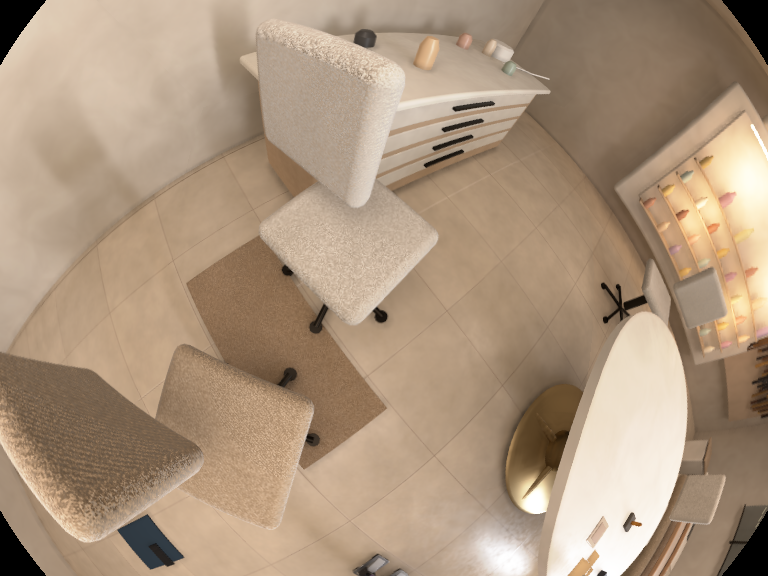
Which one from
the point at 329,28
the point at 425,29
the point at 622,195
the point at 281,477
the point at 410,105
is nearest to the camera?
the point at 281,477

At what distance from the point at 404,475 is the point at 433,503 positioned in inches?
10.99

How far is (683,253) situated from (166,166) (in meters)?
5.011

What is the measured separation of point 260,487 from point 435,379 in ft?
3.435

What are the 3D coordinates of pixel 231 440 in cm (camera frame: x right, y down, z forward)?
(-46.1, 46.1, 62.5)

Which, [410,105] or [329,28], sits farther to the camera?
[329,28]

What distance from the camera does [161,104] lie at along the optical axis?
887 millimetres

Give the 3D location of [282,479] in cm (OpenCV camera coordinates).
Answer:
(-30.7, 58.0, 62.4)

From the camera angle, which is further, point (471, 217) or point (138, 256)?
point (471, 217)

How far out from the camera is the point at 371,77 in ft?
1.259

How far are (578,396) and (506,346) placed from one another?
80.4 centimetres

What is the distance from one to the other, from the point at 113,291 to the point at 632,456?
298.6cm

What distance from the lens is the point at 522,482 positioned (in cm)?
123.7

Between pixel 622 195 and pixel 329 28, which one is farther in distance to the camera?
pixel 622 195

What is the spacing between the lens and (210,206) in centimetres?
141.9

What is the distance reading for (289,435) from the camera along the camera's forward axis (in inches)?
26.59

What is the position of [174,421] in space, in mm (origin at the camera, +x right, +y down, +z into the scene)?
(-665, 424, 590)

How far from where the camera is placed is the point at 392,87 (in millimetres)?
400

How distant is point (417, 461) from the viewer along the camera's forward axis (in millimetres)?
1230

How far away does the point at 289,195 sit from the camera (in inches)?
61.46

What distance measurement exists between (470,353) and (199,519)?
1.908 m

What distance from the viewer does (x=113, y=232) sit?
1184mm

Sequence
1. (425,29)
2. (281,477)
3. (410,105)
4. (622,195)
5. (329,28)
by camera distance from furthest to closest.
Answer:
(622,195), (425,29), (329,28), (410,105), (281,477)
